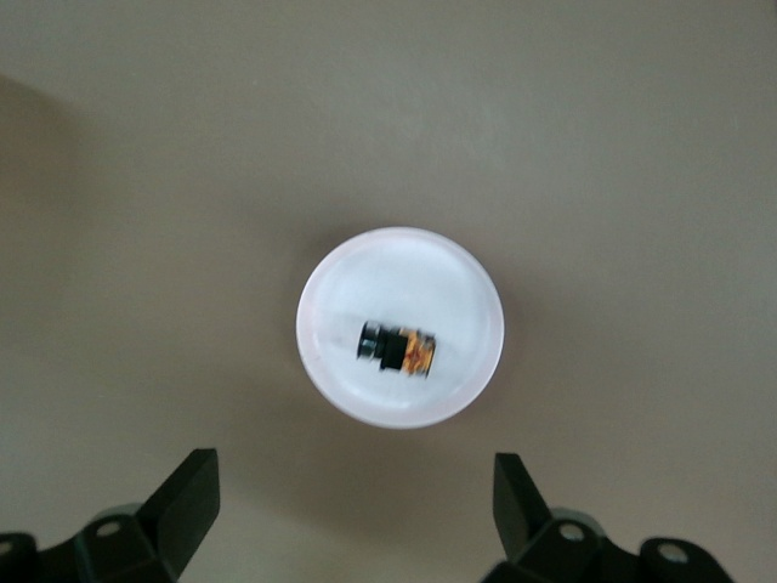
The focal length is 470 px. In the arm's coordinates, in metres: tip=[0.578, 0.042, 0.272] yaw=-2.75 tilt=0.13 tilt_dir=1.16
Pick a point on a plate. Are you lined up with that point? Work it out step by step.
Plate: pixel (401, 273)
Going straight down, the gripper lands at: (404, 299)
Gap right in the picture ≈ -0.003 m
Gap up in the picture ≈ 0.023 m
Picture right, in the arm's axes = (cos(yaw), sin(yaw)) = (cos(-2.75), sin(-2.75)) = (-0.924, -0.382)
Picture up, in the arm's axes = (-sin(yaw), cos(yaw)) = (0.382, -0.924)
Move = gap right × picture right + gap up × picture up = -0.003 × (-0.924, -0.382) + 0.023 × (0.382, -0.924) = (0.012, -0.020) m
Goal = tip + move = (0.578, 0.042) + (0.012, -0.020) = (0.590, 0.022) m
Length of the move = √(0.012² + (-0.020)²) = 0.023 m
Lined up (within 0.02 m)? 0.023 ≥ 0.02, so no
